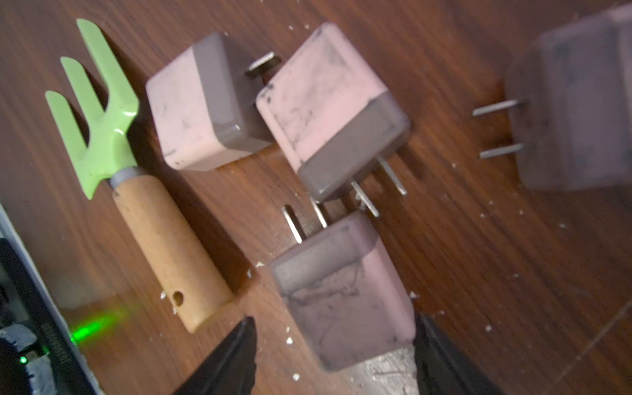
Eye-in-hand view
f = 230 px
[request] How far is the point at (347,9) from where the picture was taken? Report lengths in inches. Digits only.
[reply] 3.8
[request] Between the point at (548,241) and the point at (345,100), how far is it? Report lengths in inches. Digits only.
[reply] 3.3
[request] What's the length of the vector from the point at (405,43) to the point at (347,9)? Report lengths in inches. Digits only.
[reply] 1.1
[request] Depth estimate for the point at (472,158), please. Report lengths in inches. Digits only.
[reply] 3.3
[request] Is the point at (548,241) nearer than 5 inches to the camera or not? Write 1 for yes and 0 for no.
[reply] 1
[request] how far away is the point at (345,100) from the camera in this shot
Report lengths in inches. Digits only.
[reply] 2.9
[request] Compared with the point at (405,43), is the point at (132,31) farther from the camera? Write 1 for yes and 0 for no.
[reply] 1
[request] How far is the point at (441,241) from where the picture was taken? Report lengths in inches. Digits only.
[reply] 3.5
